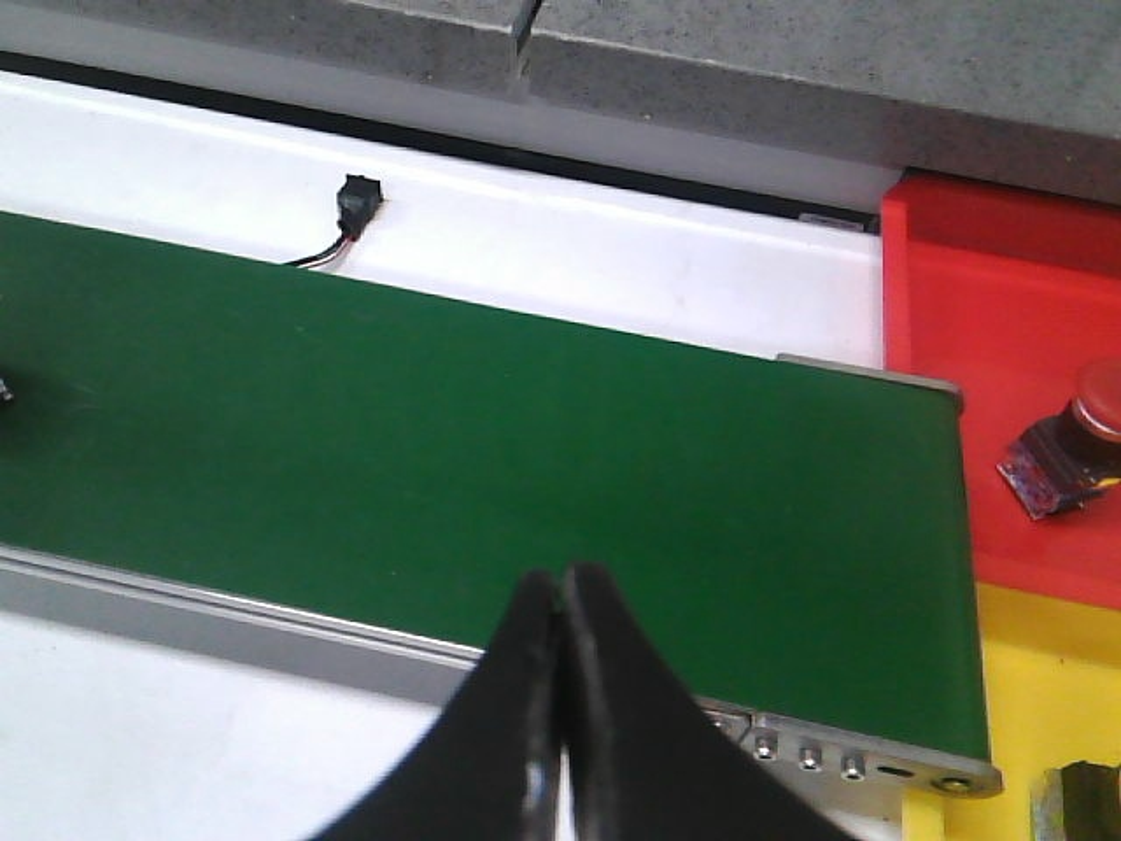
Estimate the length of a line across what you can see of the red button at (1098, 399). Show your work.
True size ≈ 3.2 cm
Endpoints: (1098, 361), (1098, 435)
Size in the image = 435 - 361 = 74 px
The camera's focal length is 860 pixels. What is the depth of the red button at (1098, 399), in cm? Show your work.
Distance = focal length · true size / size in the image = 860 · 3.2 / 74 = 37.2 cm
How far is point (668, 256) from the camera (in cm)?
49.6
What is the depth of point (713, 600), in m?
0.300
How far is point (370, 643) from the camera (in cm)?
29.3
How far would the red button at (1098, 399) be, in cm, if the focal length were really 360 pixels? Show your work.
Distance = focal length · true size / size in the image = 360 · 3.2 / 74 = 15.6 cm
